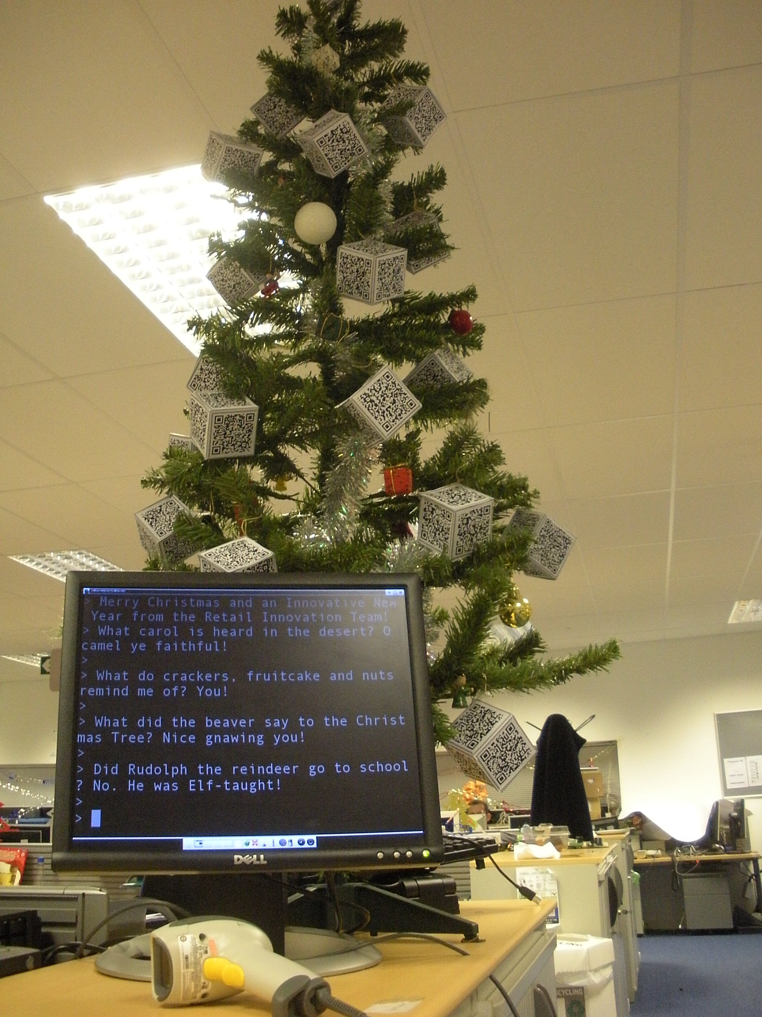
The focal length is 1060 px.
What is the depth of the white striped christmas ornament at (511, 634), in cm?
136.0
